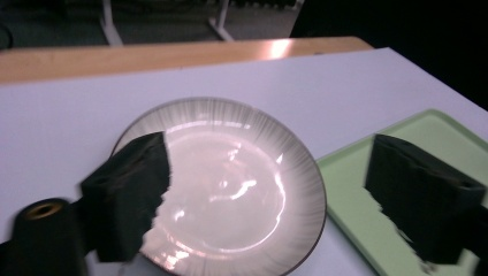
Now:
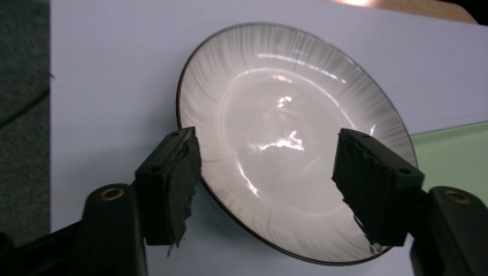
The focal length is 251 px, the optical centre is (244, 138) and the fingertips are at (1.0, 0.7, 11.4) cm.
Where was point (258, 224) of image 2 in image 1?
[193, 274]
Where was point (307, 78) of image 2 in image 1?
[226, 133]
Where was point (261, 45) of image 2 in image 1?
[180, 118]
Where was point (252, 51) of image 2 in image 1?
[173, 124]
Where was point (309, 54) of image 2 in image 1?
[222, 115]
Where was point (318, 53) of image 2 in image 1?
[229, 112]
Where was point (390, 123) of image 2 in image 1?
[298, 153]
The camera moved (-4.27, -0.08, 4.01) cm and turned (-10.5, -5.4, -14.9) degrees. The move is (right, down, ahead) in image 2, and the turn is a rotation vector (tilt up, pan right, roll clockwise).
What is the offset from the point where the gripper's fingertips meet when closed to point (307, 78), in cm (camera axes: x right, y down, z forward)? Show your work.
Match in image 1: (226, 133)
Lens distortion: small
Corrected for the turn = (226, 133) rotated by (10.5, 5.4, 14.9) degrees = (257, 85)
Parallax in x = 257 - 307 = -50 px
Pixels from centre = 257 - 244 = 13 px
Depth = (focal length * move right - pixels from centre * move ahead) / parallax = (251 * (-4.27) - 13 * 4.01) / (-50) = (-1071.77 - 52.13) / (-50) = -1123.9 / (-50) = 22.5 cm
Right of the camera = (x - centre x) * depth / focal length = (307 - 244) * 22.5 / 251 = 5.6 cm
Down from the camera = (y - centre y) * depth / focal length = (78 - 138) * 22.5 / 251 = -5.4 cm
Offset = (right, down, depth) - fingertips = (5.6, -5.4, 22.5) - (1.0, 0.7, 11.4) = (4.6, -6.1, 11.1) cm
Between the fingers? no
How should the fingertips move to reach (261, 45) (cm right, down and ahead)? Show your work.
Match in image 1: (180, 118)
Lens distortion: small
Corrected for the turn = (180, 118) rotated by (10.5, 5.4, 14.9) degrees = (216, 59)
Parallax in x = 216 - 261 = -45 px
Pixels from centre = 216 - 244 = -28 px
Depth = (focal length * move right - pixels from centre * move ahead) / parallax = (251 * (-4.27) - (-28) * 4.01) / (-45) = (-1071.77 - (-112.28)) / (-45) = -959.49 / (-45) = 21.3 cm
Right of the camera = (x - centre x) * depth / focal length = (261 - 244) * 21.3 / 251 = 1.4 cm
Down from the camera = (y - centre y) * depth / focal length = (45 - 138) * 21.3 / 251 = -7.9 cm
Offset = (right, down, depth) - fingertips = (1.4, -7.9, 21.3) - (1.0, 0.7, 11.4) = (0.4, -8.6, 9.9) cm
Between the fingers? no
